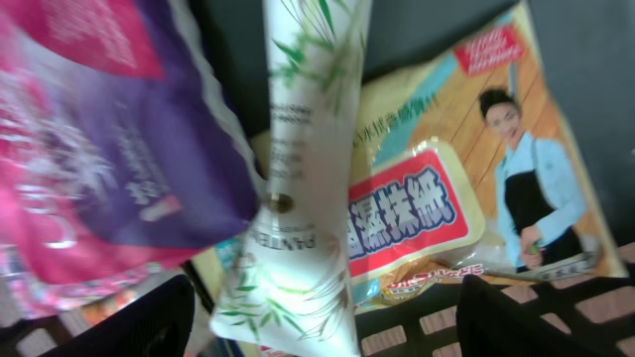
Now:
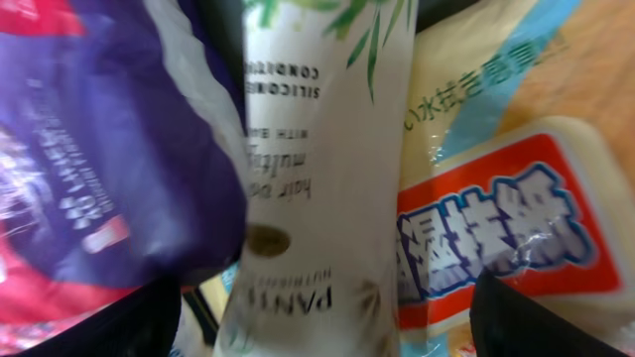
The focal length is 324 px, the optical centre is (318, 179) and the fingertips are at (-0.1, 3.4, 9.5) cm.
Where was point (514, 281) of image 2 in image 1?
[416, 239]
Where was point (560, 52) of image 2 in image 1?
[435, 106]
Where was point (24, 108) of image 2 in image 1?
[108, 121]
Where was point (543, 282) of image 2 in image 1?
[431, 237]
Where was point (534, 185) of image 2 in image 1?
[426, 179]
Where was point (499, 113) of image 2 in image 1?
[407, 137]
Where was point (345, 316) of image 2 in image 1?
[322, 253]
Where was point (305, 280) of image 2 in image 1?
[299, 229]
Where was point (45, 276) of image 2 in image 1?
[103, 241]
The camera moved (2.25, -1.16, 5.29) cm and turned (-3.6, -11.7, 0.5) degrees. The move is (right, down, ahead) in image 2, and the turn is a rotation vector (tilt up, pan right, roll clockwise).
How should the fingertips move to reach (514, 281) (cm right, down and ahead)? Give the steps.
In image 1: (416, 239)
Lens distortion: small
Corrected for the turn = (416, 239) rotated by (3.6, 11.7, -0.5) degrees = (493, 221)
Disparity in y = 221 − 281 = -60 px
Pixels from centre = 221 − 179 = 42 px
Depth = (focal length × move down − pixels from centre × move ahead) ÷ disparity = (324 × (-1.16) − 42 × 5.29) ÷ (-60) = (-375.84 − 222.18) ÷ (-60) = -598.02 ÷ (-60) = 10.0 cm
Right of the camera = (x − centre x) × depth ÷ focal length = (514 − 318) × 10.0 ÷ 324 = 6.0 cm
Down from the camera = (y − centre y) × depth ÷ focal length = (281 − 179) × 10.0 ÷ 324 = 3.1 cm
From the fingertips = (right, down, depth) − fingertips = (6.0, 3.1, 10.0) − (-0.1, 3.4, 9.5) = (6.1, -0.3, 0.5) cm
Is that point where the fingertips would close? no
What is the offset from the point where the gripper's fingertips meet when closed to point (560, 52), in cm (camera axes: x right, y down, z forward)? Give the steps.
In image 1: (435, 106)
Lens distortion: small
Corrected for the turn = (435, 106) rotated by (3.6, 11.7, -0.5) degrees = (519, 74)
Disparity in x = 519 − 560 = -41 px
Pixels from centre = 519 − 318 = 201 px
Depth = (focal length × move right − pixels from centre × move ahead) ÷ disparity = (324 × 2.25 − 201 × 5.29) ÷ (-41) = (729 − 1063.29) ÷ (-41) = -334.29 ÷ (-41) = 8.2 cm
Right of the camera = (x − centre x) × depth ÷ focal length = (560 − 318) × 8.2 ÷ 324 = 6.1 cm
Down from the camera = (y − centre y) × depth ÷ focal length = (52 − 179) × 8.2 ÷ 324 = -3.2 cm
From the fingertips = (right, down, depth) − fingertips = (6.1, -3.2, 8.2) − (-0.1, 3.4, 9.5) = (6.2, -6.6, -1.3) cm
Is that point where the fingertips would close? no
